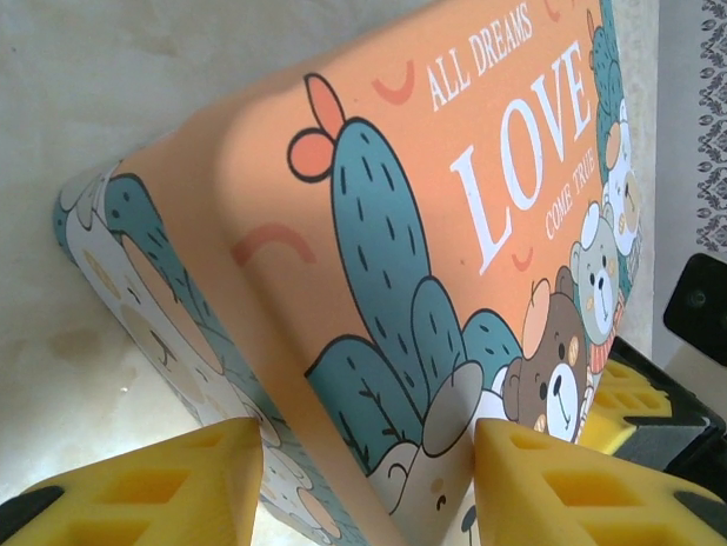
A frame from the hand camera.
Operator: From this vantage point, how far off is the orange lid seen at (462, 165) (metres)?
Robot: Roughly 0.088 metres.
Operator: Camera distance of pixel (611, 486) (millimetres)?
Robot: Roughly 69 millimetres.
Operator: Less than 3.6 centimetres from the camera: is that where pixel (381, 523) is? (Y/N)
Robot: N.
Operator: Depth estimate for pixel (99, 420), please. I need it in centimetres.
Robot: Roughly 10.9 centimetres.
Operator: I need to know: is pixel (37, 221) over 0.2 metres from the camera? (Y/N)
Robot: N.
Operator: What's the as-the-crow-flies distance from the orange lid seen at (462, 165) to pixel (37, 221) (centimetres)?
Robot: Roughly 9.1 centimetres.
